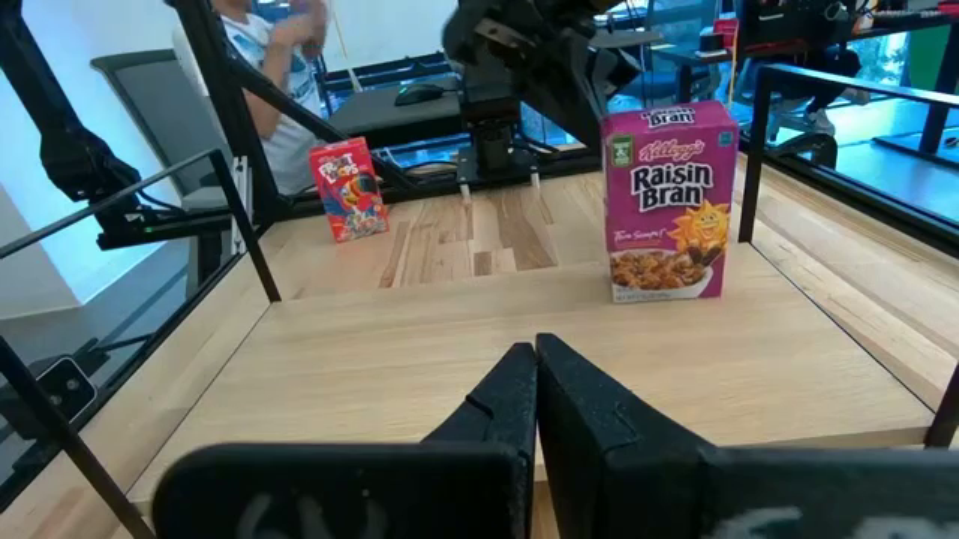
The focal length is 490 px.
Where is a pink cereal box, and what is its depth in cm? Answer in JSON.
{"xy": [670, 144], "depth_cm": 28.3}
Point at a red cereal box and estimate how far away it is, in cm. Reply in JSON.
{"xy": [340, 162], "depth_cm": 60.8}
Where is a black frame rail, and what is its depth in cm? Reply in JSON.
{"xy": [776, 75], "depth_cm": 32.2}
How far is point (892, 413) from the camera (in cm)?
22.9
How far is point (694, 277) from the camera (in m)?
0.33
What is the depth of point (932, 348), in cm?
32.2
